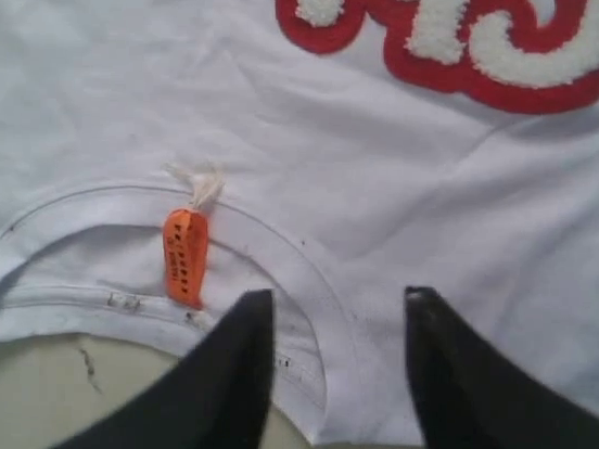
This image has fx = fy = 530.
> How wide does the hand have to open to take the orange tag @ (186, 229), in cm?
1.8cm
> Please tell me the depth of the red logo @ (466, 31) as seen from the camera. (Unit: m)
0.225m
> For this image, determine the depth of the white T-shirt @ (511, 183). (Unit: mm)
232mm
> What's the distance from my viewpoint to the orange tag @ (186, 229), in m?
0.235m
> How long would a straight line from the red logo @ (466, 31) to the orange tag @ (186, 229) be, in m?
0.147m
